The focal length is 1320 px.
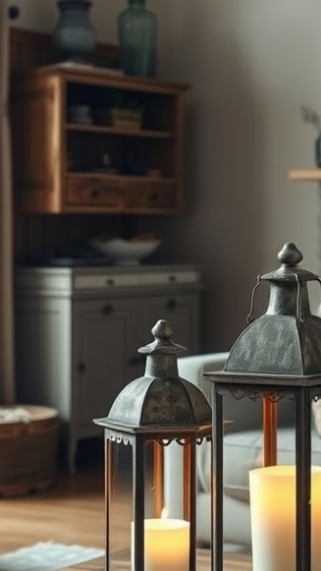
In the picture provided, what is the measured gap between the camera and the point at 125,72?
6444mm

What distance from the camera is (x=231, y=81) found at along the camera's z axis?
659cm

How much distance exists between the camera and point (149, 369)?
1.90 metres

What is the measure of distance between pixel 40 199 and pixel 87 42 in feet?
2.52

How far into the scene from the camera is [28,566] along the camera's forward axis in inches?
166

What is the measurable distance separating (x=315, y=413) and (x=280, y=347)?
6.86 feet

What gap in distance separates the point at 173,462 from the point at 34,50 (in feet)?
14.8

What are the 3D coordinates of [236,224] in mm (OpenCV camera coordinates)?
(379, -305, 6608)

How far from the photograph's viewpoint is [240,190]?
657cm

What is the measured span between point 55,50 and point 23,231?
88cm

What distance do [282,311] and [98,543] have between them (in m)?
2.89

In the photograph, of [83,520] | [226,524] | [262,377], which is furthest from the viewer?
[83,520]

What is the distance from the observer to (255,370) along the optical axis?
176 centimetres

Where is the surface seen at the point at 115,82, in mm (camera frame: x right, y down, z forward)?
(-212, -956, 6217)

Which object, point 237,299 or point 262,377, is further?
point 237,299

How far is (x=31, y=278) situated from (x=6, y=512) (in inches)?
49.1

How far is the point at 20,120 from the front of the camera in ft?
20.2

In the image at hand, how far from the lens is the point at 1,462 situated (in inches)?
213

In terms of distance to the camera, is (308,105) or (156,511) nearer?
(156,511)

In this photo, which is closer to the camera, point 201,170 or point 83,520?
point 83,520

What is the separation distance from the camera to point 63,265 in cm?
602

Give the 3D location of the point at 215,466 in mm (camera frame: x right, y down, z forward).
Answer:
(75, 245, 1789)

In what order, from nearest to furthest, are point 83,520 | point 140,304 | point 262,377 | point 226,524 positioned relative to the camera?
1. point 262,377
2. point 226,524
3. point 83,520
4. point 140,304
